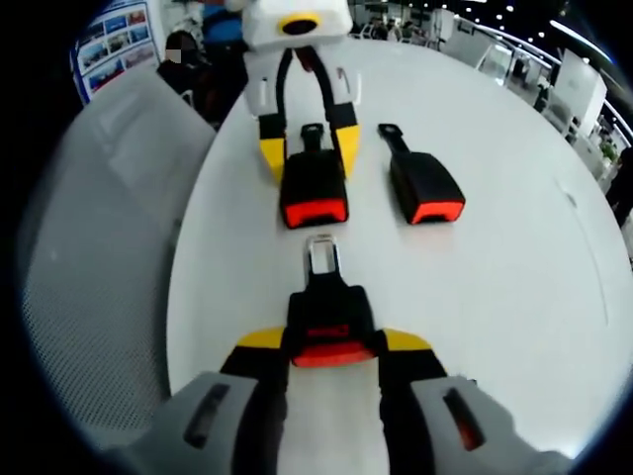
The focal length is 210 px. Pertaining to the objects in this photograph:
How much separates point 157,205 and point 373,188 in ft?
0.77

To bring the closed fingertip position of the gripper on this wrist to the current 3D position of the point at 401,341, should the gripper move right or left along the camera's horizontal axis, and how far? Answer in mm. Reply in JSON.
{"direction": "right", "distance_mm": 33}

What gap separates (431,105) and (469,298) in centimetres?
33.2

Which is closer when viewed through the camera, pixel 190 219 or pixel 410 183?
pixel 410 183

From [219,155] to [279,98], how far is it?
13.5cm

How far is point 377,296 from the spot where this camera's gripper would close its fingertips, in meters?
0.04

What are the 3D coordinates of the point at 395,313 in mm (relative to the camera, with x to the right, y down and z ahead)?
(48, 51, 130)

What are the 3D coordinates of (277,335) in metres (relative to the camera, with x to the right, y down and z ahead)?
(-0.024, 0.049, 0.095)

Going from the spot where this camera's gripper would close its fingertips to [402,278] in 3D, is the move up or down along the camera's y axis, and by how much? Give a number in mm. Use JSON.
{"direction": "up", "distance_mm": 33}

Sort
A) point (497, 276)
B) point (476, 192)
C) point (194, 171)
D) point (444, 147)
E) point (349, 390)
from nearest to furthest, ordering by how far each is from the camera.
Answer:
point (349, 390), point (497, 276), point (476, 192), point (444, 147), point (194, 171)

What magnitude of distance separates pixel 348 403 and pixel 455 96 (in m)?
0.55

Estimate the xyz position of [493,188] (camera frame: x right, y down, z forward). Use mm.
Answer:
(195, -58, 179)

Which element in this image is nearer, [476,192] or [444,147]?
[476,192]

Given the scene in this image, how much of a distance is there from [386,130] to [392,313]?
205mm

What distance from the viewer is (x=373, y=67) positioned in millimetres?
411

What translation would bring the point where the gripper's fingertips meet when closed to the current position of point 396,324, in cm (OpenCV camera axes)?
(4.4, -0.4, 0.1)

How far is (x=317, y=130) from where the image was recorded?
9.12 inches

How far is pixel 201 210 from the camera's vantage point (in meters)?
0.19

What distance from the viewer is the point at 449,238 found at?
15.3cm

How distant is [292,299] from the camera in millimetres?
124

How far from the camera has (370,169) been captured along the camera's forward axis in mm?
197

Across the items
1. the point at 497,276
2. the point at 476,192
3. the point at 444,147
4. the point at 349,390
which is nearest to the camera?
the point at 349,390

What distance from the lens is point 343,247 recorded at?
157mm

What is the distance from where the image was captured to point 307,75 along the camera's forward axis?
38.3 cm

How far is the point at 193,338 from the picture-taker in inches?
4.98

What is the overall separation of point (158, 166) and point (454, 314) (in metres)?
0.33
